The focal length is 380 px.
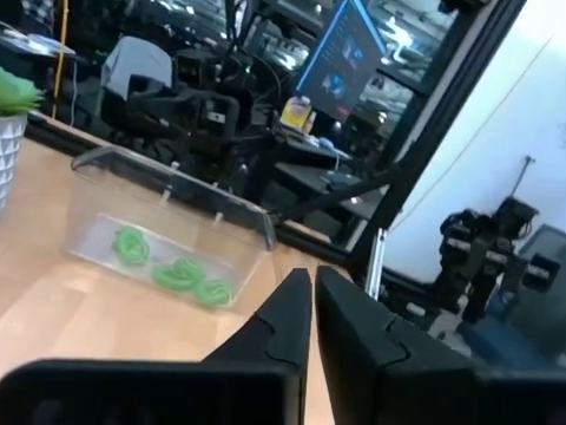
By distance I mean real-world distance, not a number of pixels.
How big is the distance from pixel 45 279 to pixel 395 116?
157.53 inches

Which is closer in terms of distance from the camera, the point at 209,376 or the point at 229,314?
the point at 209,376

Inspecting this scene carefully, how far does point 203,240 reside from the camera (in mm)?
414

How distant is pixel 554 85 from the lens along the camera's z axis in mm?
2456

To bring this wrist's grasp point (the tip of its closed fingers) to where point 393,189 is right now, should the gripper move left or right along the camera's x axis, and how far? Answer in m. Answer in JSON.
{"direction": "right", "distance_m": 0.213}

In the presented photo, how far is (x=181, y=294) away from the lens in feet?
1.477

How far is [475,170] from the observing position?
270.7 cm

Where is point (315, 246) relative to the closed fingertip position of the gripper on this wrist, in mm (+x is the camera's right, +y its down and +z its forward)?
(62, 51, 702)

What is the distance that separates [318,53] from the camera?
133.9 centimetres

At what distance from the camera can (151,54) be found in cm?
291.1

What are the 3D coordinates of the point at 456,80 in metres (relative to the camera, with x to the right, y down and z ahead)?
(0.316, -0.240, 0.709)

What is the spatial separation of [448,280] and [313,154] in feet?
2.299

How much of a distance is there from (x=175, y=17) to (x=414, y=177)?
330.6 cm

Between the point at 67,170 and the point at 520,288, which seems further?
the point at 520,288

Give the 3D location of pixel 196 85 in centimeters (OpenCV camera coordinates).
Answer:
(-12.9, -18.7, 56.0)

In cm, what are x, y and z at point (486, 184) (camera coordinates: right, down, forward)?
(140.9, -19.2, 270.3)

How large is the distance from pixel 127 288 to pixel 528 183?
286.9 cm

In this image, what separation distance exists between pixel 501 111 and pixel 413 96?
140.1cm

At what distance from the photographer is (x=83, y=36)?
3.168 m

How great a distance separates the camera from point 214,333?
41.6cm

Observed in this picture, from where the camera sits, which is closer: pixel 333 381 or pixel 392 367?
pixel 392 367

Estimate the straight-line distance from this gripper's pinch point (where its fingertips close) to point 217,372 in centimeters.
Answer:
7.7

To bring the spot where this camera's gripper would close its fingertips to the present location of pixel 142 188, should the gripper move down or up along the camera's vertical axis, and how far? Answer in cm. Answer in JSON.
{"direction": "up", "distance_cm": 5.3}

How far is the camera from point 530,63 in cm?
248.0

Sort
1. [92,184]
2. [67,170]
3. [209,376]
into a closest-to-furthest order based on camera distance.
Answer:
1. [209,376]
2. [92,184]
3. [67,170]

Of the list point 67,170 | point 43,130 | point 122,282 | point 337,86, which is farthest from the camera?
point 337,86

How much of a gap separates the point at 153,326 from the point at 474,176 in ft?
9.117
